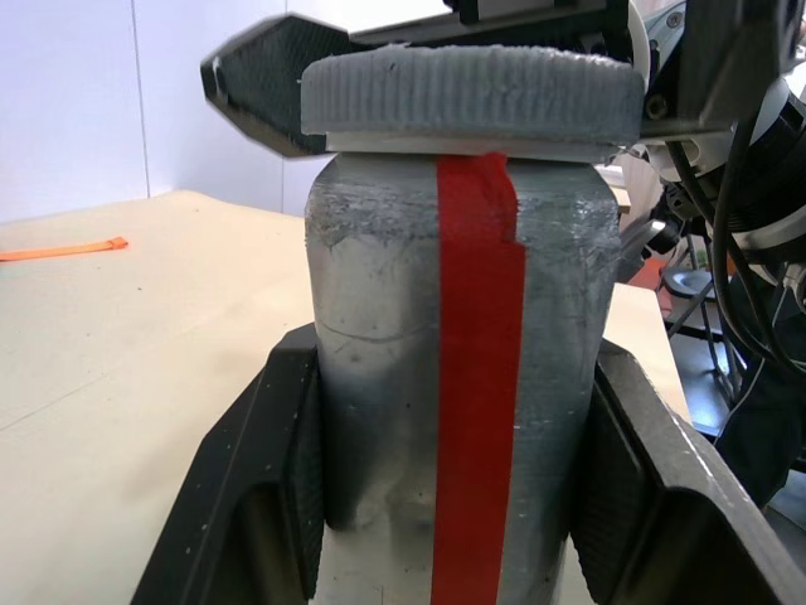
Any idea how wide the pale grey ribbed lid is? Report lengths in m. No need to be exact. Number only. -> 0.01
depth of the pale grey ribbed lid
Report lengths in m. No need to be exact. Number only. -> 0.06
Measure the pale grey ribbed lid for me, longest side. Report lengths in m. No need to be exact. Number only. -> 0.04
